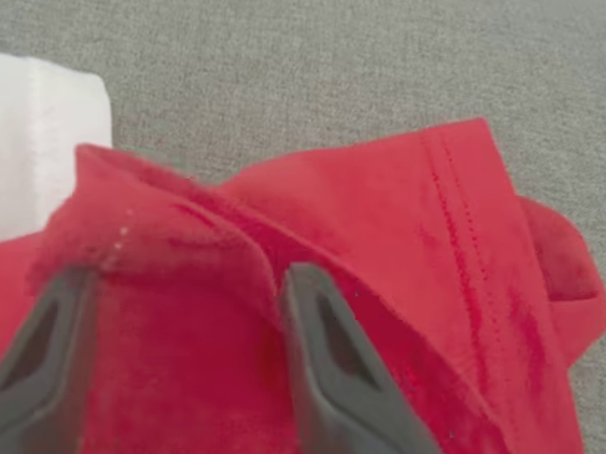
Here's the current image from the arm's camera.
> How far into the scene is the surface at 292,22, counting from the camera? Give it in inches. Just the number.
9.6
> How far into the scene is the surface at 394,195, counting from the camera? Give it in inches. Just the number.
7.5
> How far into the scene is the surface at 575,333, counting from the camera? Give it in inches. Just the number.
7.2
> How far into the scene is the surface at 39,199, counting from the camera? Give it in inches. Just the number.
5.9
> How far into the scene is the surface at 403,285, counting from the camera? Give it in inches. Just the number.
6.8
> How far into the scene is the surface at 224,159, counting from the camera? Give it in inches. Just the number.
7.9
